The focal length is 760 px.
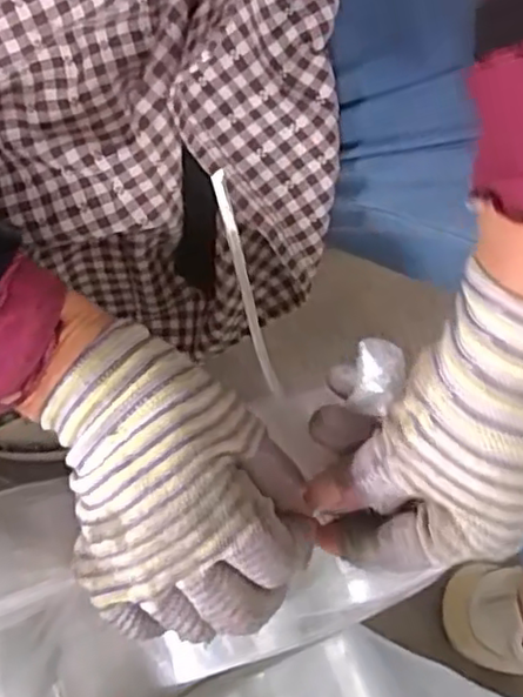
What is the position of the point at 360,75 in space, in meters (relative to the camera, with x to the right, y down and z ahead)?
(0.046, -0.128, 0.349)

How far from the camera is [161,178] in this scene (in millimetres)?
340

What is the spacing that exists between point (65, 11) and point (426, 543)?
255 mm

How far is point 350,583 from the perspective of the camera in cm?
36.7

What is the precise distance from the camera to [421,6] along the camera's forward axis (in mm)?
344

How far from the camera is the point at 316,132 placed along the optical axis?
34.3cm

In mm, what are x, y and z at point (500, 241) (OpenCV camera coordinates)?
(81, -37, 257)

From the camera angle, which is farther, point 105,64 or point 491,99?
point 105,64

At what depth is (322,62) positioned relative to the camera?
1.103ft

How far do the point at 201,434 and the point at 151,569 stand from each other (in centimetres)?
5.3

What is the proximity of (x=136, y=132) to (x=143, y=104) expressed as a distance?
1.2 cm

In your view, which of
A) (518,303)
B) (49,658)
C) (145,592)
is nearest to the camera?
(518,303)

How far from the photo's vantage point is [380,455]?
30.0 cm

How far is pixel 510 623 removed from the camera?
2.047 feet

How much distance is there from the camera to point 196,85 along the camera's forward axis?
333 millimetres

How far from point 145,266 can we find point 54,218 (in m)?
0.069

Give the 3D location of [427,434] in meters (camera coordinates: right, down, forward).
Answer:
(0.059, 0.030, 0.276)

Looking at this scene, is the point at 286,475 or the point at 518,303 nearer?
the point at 518,303

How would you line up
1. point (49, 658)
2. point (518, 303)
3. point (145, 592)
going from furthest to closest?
point (49, 658) > point (145, 592) > point (518, 303)

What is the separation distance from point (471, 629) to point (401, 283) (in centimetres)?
32.0

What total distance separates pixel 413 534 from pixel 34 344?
163mm

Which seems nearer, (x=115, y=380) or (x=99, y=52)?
(x=115, y=380)

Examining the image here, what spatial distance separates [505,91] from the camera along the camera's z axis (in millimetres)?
251
